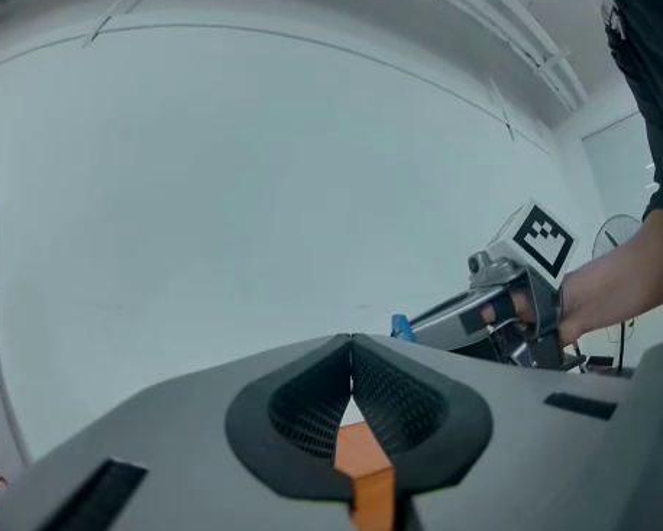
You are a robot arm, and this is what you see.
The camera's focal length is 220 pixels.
Quick one: depth of the point at 471,211, in cm? Round it.
Approx. 81 cm
What's the distance to the point at 307,256 from the camera position, in cm? Round it.
Approx. 60 cm
Please give distance of the point at 372,239 from the point at 307,256. Give it in cm. Round it.
Approx. 21 cm
which is nearer, the point at 372,239 or the point at 492,232
The point at 372,239
Need depth of the point at 385,136 from the camera. Give it in cm. Round it.
Approx. 71 cm
What's the distance from my viewpoint to the point at 238,170, in cm? Round it.
Approx. 56 cm
camera to the point at 239,184 distance pls
Give it in cm. Round it.
Approx. 56 cm
